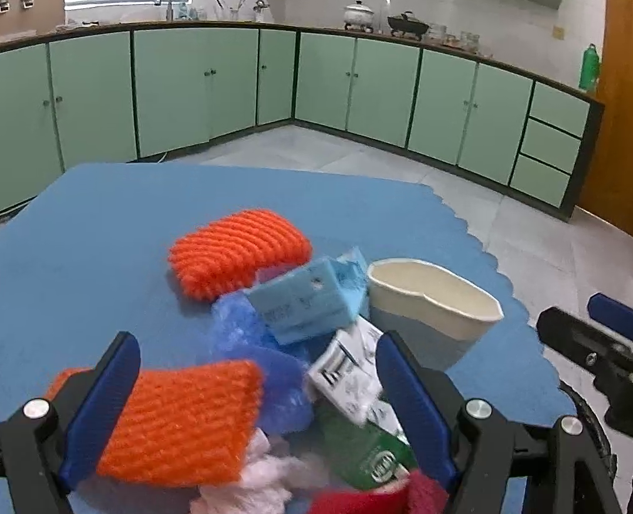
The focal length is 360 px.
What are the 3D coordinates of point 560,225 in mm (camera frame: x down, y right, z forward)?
(-174, 1496, 1823)

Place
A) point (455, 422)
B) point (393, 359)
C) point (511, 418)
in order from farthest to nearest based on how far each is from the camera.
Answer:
point (511, 418) → point (393, 359) → point (455, 422)

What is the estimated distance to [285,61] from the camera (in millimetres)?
2293

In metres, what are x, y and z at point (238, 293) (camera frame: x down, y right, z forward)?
(0.021, -0.044, 0.204)

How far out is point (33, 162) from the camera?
1.153m

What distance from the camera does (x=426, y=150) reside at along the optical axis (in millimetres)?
2205

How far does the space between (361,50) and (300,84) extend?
0.565 metres

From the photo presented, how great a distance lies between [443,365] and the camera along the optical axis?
0.211m

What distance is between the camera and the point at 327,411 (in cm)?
17.0

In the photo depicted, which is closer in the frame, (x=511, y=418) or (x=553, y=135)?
(x=511, y=418)

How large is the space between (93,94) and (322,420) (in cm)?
168.3

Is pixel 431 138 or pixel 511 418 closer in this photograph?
pixel 511 418

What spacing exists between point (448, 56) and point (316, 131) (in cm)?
113.7

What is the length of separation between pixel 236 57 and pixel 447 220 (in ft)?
6.419

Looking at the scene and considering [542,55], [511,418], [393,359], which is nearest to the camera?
[393,359]

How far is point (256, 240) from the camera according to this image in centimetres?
28.4

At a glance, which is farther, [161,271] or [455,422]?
[161,271]

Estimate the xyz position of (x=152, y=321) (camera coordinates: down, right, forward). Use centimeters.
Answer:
(4.9, -12.0, 24.6)

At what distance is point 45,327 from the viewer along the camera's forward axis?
215 mm

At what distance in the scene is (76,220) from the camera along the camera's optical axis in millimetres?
343

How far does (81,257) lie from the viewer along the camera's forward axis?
0.291 meters

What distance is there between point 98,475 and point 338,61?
2554mm

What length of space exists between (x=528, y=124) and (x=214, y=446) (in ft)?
7.379
